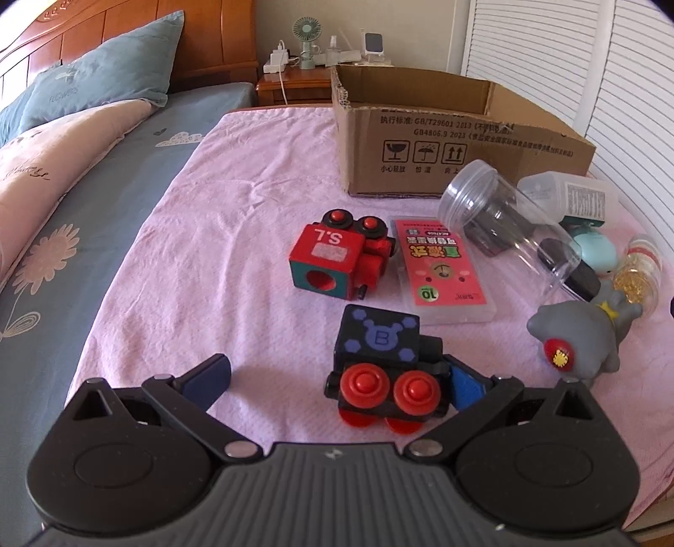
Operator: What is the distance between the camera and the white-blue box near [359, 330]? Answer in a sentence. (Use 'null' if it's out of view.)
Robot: null
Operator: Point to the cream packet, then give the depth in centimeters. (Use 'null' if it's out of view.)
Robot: null
Operator: the depth at the pink cloth near [219, 236]? Answer in a sentence. (Use 'null' if it's out of view.)
Robot: It's roughly 22.2 cm from the lens.
Operator: Point to the flat pink card box, then give the depth in centimeters. (Use 'null' if it's out of view.)
Robot: [442, 272], 18.3 cm
Operator: Relative to the point at [553, 248], how far back does the cardboard box near [424, 139] sit? Tell me briefly. (Use 'null' if it's out of view.)
Robot: Around 6.2 cm, I think.
